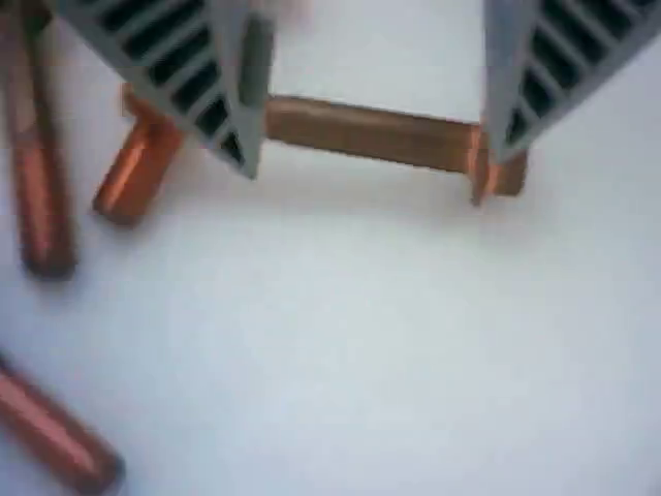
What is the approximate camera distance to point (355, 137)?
0.15 m

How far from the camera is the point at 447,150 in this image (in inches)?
5.84

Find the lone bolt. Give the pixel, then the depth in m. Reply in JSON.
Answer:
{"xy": [372, 132], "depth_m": 0.147}

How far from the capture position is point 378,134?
14.7 cm
